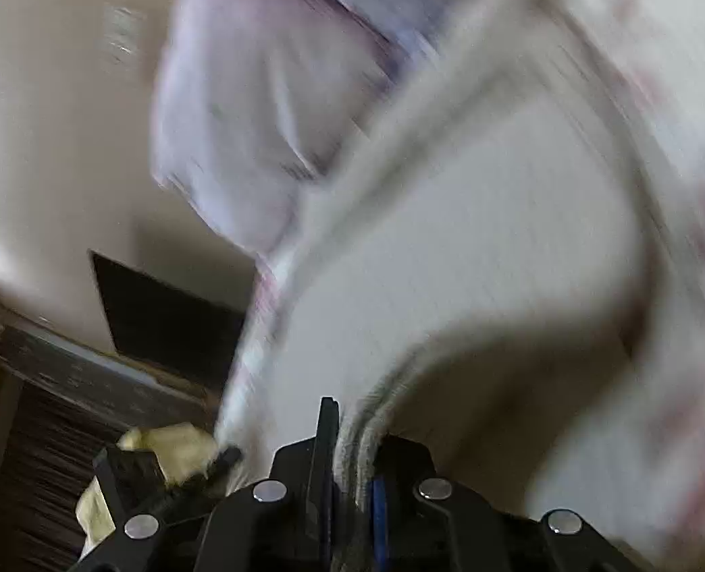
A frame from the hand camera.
closer one? the dark doorway at column 41, row 460 / point column 223, row 60 Point column 223, row 60 is nearer the lens.
Camera-to-point column 457, row 5 range? No need to be exact. It's about 12 inches away.
Tell me the distance from the viewpoint to point column 54, row 317. No need to be exact. Around 75 inches.
Relative to the camera, is point column 69, row 83 farther off than point column 205, row 133? Answer yes or no. Yes.
camera to point column 176, row 135 distance pls
No need to be exact. Looks like 20 inches.
From this vantage point, how far off is point column 57, row 500? No need to be exact. I'd say 86 inches.
From the dark doorway at column 41, row 460, how far is point column 57, row 500? No need to be exact. Somewhere around 13 inches.
Measure point column 457, row 5 to point column 176, row 135, straight line. No need to be exact. Roughly 16 inches.
